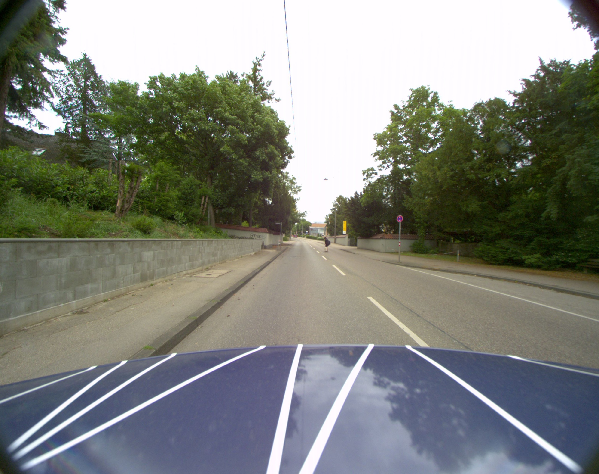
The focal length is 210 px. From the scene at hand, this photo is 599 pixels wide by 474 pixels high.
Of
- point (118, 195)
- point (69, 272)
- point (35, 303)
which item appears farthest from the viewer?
point (118, 195)

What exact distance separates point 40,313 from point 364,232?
84.0ft

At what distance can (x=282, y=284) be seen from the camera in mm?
7473

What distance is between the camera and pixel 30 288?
304 centimetres

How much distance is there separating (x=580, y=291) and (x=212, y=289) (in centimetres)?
1181

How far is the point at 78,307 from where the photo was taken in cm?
370

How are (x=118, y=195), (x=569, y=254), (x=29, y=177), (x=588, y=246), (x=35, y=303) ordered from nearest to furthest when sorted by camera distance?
(x=35, y=303)
(x=29, y=177)
(x=118, y=195)
(x=588, y=246)
(x=569, y=254)

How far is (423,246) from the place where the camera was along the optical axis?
828 inches

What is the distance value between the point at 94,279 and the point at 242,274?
4759mm

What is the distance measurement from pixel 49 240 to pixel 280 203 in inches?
882

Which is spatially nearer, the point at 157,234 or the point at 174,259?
the point at 174,259

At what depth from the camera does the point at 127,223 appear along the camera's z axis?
316 inches

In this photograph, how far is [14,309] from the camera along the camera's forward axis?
2.88 m

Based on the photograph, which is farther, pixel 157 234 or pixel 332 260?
pixel 332 260

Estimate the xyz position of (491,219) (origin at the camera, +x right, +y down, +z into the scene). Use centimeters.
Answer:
(1143, -121, 1258)

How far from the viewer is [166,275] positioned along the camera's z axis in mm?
6163

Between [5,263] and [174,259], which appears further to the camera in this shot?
[174,259]

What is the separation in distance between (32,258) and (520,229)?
60.3 feet

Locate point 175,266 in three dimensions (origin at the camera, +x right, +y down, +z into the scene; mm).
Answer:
(-3910, 847, 6570)

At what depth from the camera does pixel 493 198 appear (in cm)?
1271

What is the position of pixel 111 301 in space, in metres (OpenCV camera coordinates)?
(-3.91, 1.29, 4.35)

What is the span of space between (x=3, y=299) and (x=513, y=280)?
44.8ft

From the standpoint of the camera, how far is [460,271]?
35.3 feet
